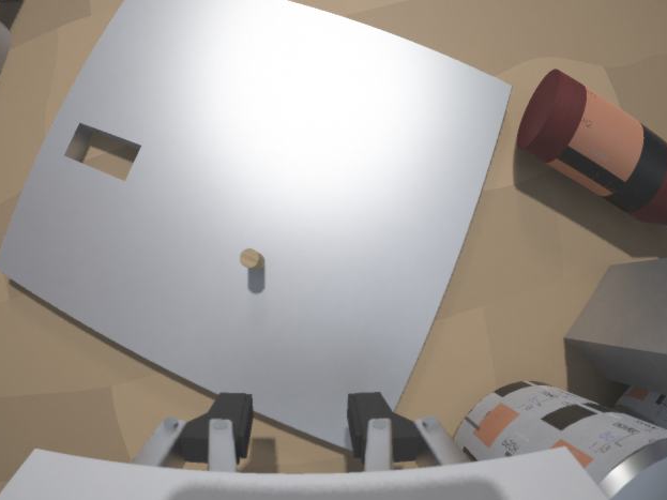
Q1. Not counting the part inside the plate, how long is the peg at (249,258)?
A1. Approximately 2 centimeters

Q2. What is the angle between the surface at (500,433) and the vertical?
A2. Approximately 0°

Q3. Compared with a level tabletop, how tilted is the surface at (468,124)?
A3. Approximately 0°

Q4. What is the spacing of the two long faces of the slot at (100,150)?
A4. Approximately 2 centimeters

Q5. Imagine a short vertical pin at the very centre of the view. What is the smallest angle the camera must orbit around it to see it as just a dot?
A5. Approximately 6°

